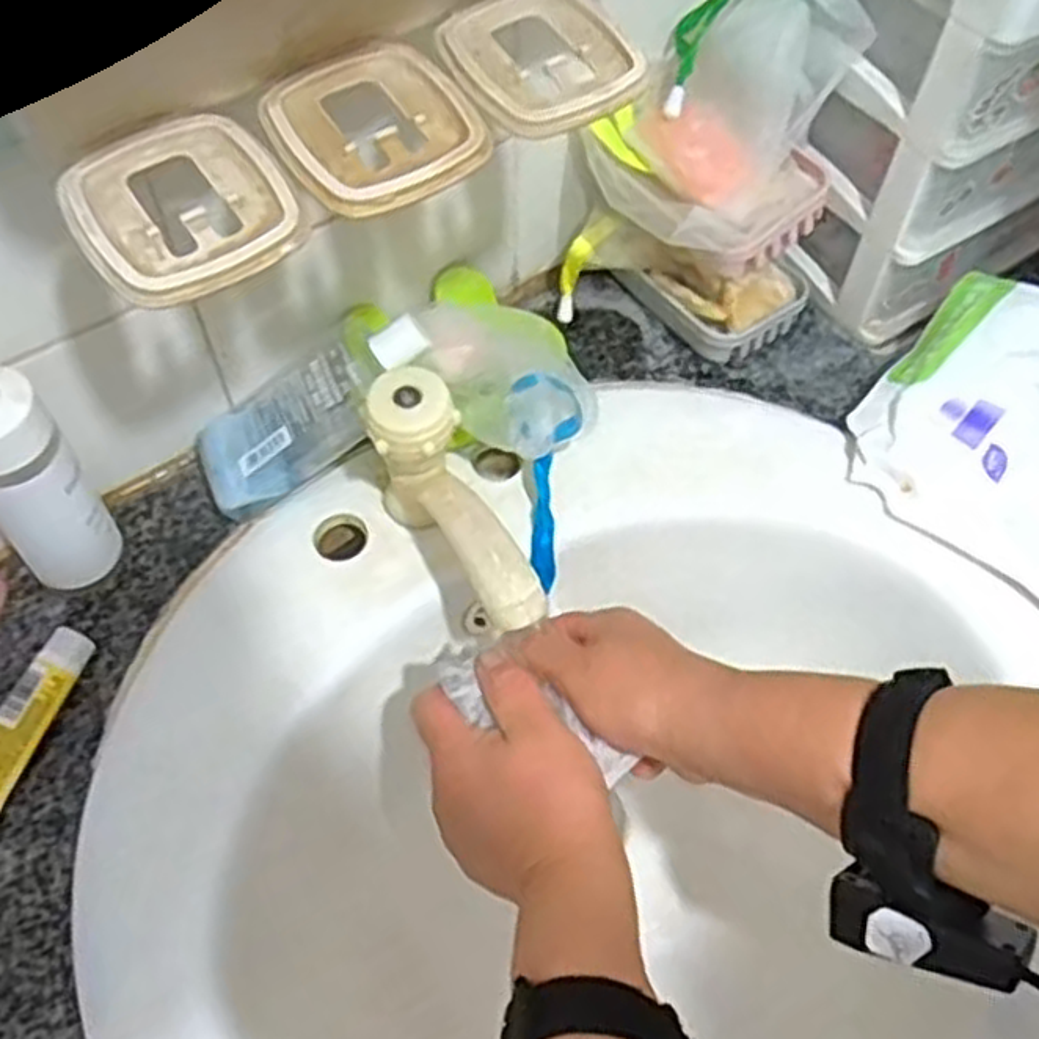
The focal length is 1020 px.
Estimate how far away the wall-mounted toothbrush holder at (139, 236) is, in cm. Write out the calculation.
Endpoints: (86, 259), (282, 168)
True span: about 7.4 cm
Span in the image = sqrt((282 - 86)^2 + (259 - 168)^2) = 216 px
Distance = focal length * true span / span in the image = 1020 * 7.4 / 216 = 34.9 cm
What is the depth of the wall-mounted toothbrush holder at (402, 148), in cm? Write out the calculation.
Endpoints: (293, 175), (462, 90)
True span: about 6.9 cm
Span in the image = sqrt((462 - 293)^2 + (175 - 90)^2) = 189 px
Distance = focal length * true span / span in the image = 1020 * 6.9 / 189 = 37.2 cm
